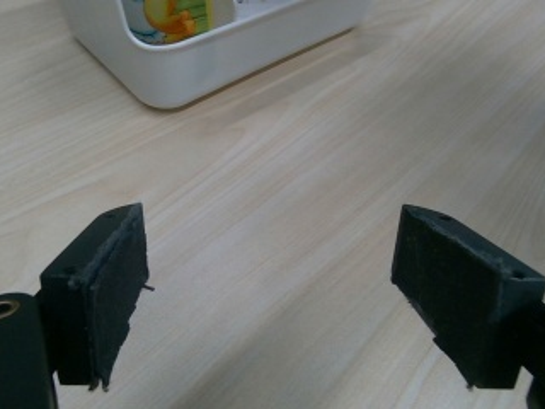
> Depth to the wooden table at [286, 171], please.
22 cm.
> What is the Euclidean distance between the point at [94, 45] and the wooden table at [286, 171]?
15 cm.
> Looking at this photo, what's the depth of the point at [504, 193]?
23 cm.
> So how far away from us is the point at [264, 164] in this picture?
22 cm.
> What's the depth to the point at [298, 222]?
20 cm.
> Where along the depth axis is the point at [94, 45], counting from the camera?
23 cm.
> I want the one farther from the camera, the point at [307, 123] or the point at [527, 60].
The point at [527, 60].
